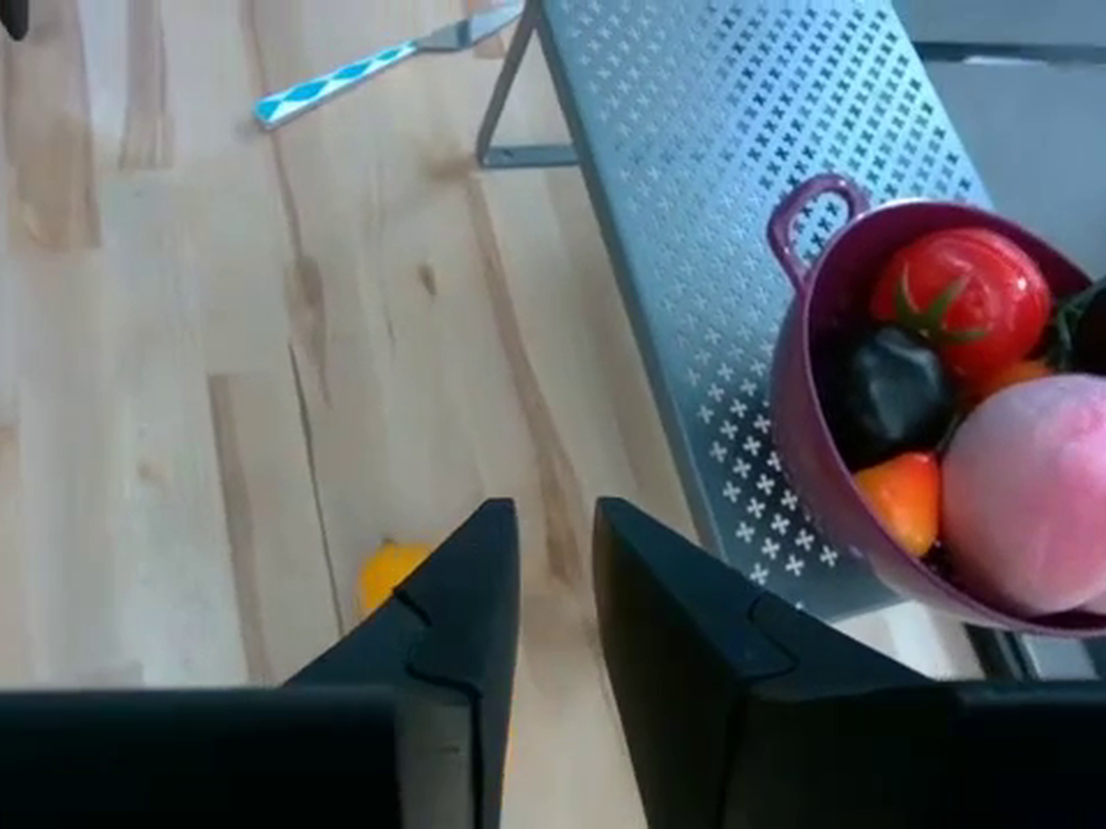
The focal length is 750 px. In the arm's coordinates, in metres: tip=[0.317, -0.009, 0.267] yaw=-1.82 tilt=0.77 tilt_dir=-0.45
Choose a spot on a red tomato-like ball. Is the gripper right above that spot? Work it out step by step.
Red tomato-like ball: at (961, 295)
Where the gripper would land: (413, 667)
Gap right in the picture ≈ 0.161 m
Gap up in the picture ≈ 0.106 m
Picture right, in the arm's axes = (cos(yaw), sin(yaw)) = (cos(-1.82), sin(-1.82)) = (-0.247, -0.969)
Picture up, in the arm's axes = (-sin(yaw), cos(yaw)) = (0.969, -0.247)
Move = gap right × picture right + gap up × picture up = 0.161 × (-0.247, -0.969) + 0.106 × (0.969, -0.247) = (0.063, -0.182) m
New position = tip + move = (0.317, -0.009) + (0.063, -0.182) = (0.380, -0.191) m
Distance to move = √(0.063² + (-0.182)²) = 0.193 m
Lined up (within 0.02 m)? 0.193 ≥ 0.02, so no
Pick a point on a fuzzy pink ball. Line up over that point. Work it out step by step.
Fuzzy pink ball: at (1072, 493)
Where the gripper would land: (413, 667)
Gap right in the picture ≈ 0.156 m
Gap up in the picture ≈ 0.031 m
Picture right, in the arm's axes = (cos(yaw), sin(yaw)) = (cos(-1.82), sin(-1.82)) = (-0.247, -0.969)
Picture up, in the arm's axes = (-sin(yaw), cos(yaw)) = (0.969, -0.247)
Move = gap right × picture right + gap up × picture up = 0.156 × (-0.247, -0.969) + 0.031 × (0.969, -0.247) = (-0.008, -0.159) m
New position = tip + move = (0.317, -0.009) + (-0.008, -0.159) = (0.309, -0.168) m
Distance to move = √((-0.008)² + (-0.159)²) = 0.159 m
Lined up before moving (within 0.02 m)? 0.159 ≥ 0.02, so no
